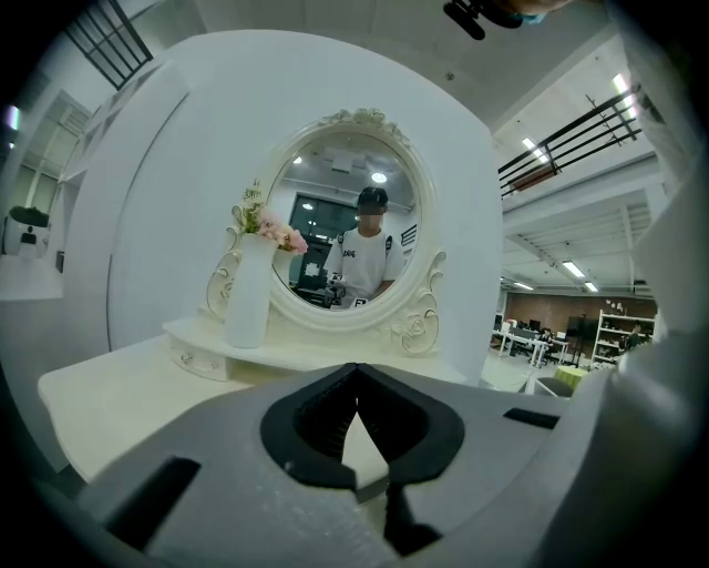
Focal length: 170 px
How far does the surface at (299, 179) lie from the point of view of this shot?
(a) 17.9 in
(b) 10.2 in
a

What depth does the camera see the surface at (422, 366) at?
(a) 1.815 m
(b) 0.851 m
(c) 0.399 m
c

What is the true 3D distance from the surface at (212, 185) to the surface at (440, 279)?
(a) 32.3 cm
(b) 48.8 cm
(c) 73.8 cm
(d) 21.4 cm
c

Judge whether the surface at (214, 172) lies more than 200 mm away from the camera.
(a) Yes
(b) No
a

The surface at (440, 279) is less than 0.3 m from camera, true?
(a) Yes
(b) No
b

